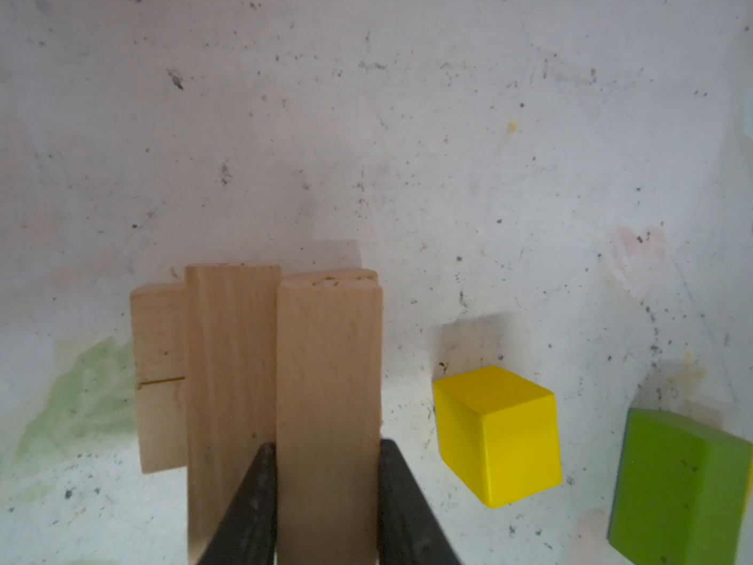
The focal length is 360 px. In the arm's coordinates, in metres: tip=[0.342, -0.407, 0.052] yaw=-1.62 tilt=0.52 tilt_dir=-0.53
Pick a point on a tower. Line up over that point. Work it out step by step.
Tower: at (159, 340)
Spot straight below the gripper: (326, 467)
Error right in the picture ≈ -0.044 m
Error up in the picture ≈ 0.030 m
Picture right, in the arm's axes = (cos(yaw), sin(yaw)) = (cos(-1.62), sin(-1.62)) = (-0.049, -0.999)
Picture up, in the arm's axes = (-sin(yaw), cos(yaw)) = (0.999, -0.049)
Move = error right × picture right + error up × picture up = -0.044 × (-0.049, -0.999) + 0.030 × (0.999, -0.049) = (0.032, 0.042) m
New position = tip + move = (0.342, -0.407) + (0.032, 0.042) = (0.374, -0.365) m
Length of the move = √(0.032² + 0.042²) = 0.053 m
Lined up before moving (within 0.02 m)? 0.053 ≥ 0.02, so no
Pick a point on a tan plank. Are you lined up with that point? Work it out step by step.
Tan plank: at (329, 350)
Spot straight below the gripper: (326, 467)
Error right in the picture ≈ -0.002 m
Error up in the picture ≈ 0.032 m
Picture right, in the arm's axes = (cos(yaw), sin(yaw)) = (cos(-1.62), sin(-1.62)) = (-0.049, -0.999)
Picture up, in the arm's axes = (-sin(yaw), cos(yaw)) = (0.999, -0.049)
Move = error right × picture right + error up × picture up = -0.002 × (-0.049, -0.999) + 0.032 × (0.999, -0.049) = (0.032, 0.000) m
New position = tip + move = (0.342, -0.407) + (0.032, 0.000) = (0.374, -0.407) m
Length of the move = √(0.032² + 0.000²) = 0.032 m
Lined up (within 0.02 m)? 0.032 ≥ 0.02, so no
